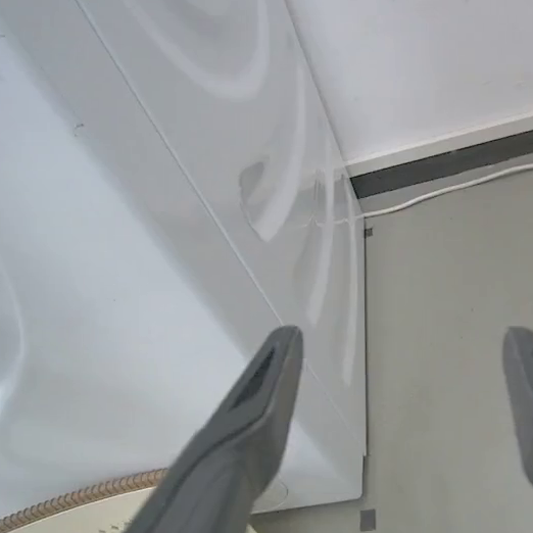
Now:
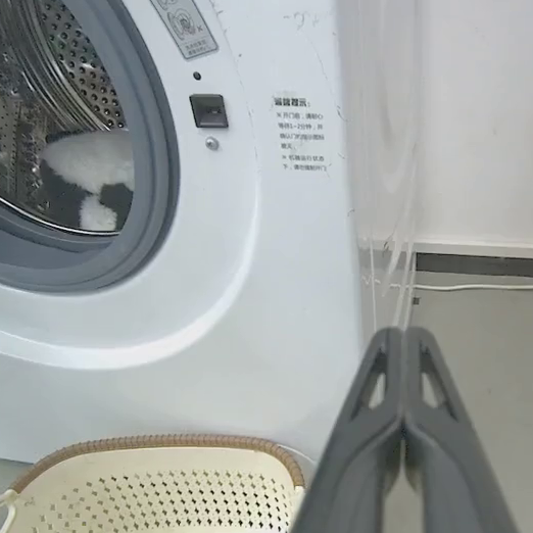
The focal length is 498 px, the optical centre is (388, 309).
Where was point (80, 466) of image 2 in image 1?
out of view
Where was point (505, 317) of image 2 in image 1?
[472, 219]
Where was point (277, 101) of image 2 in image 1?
out of view
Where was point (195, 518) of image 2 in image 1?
out of view
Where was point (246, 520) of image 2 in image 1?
out of view
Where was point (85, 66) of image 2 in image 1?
out of view
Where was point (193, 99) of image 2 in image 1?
out of view
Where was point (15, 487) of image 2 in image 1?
out of view
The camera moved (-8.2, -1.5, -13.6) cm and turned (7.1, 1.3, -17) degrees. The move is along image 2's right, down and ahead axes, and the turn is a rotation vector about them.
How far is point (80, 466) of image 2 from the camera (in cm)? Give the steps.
Same point in image 1: out of view, so can't triangulate
Estimated depth ≈ 52.4 cm
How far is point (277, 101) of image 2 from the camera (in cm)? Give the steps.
Same point in image 1: out of view, so can't triangulate
Estimated depth ≈ 30.4 cm
